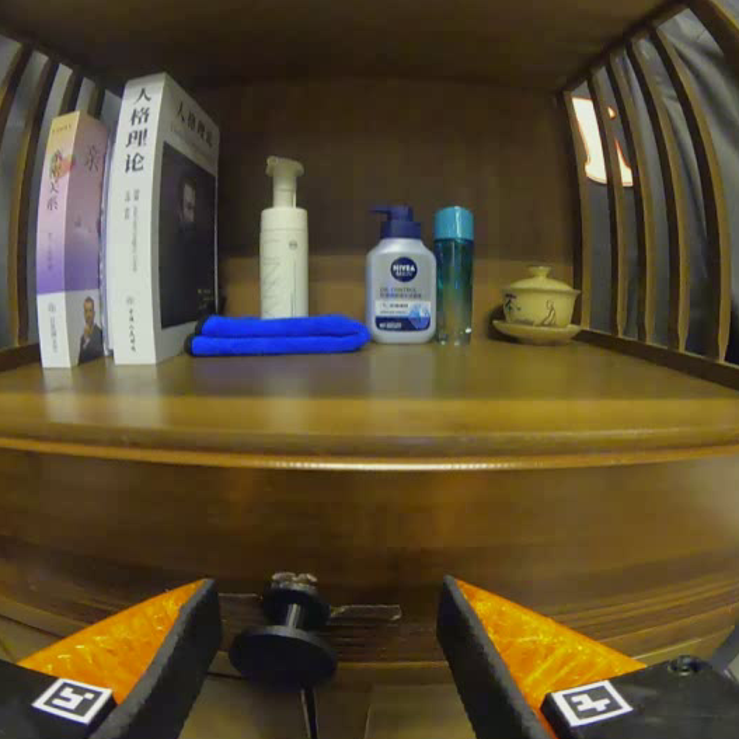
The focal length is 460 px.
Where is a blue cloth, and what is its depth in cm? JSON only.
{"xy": [222, 324], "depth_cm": 33.4}
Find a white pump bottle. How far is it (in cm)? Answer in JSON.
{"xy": [283, 219], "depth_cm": 36.2}
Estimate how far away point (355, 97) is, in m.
0.410
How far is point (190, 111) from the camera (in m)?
0.305
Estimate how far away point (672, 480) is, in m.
0.146
